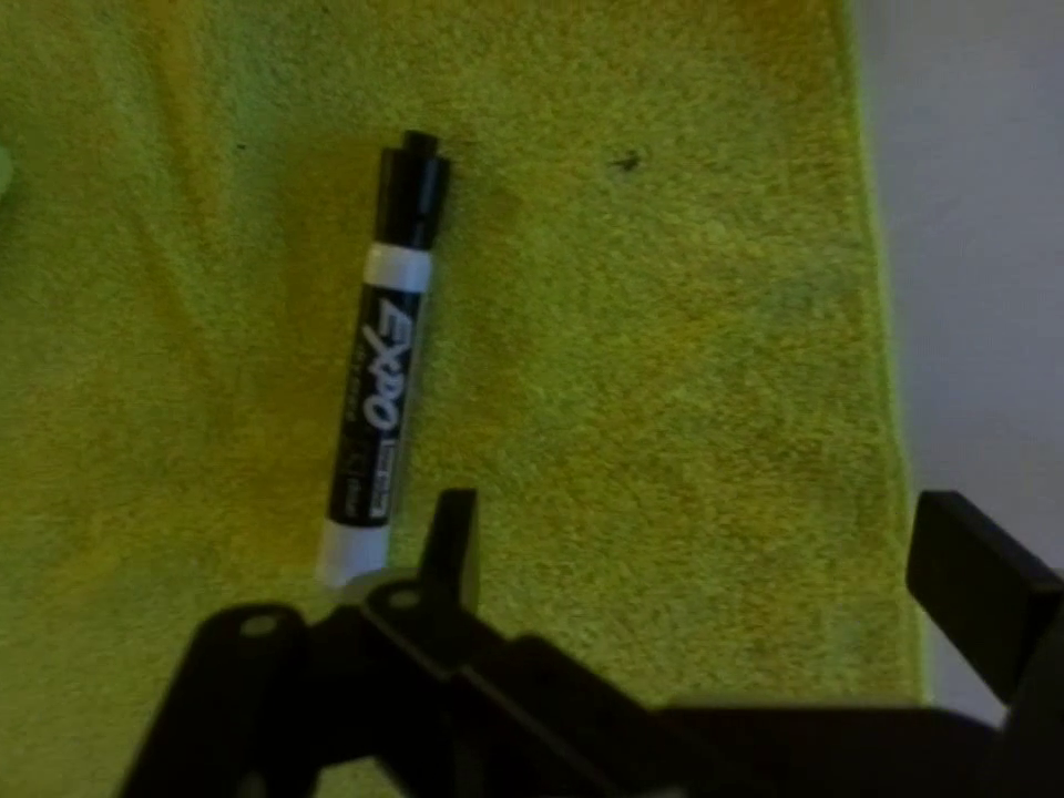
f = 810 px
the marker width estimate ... 1.7 centimeters
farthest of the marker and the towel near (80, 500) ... the towel
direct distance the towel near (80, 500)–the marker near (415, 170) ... 15.2 centimeters
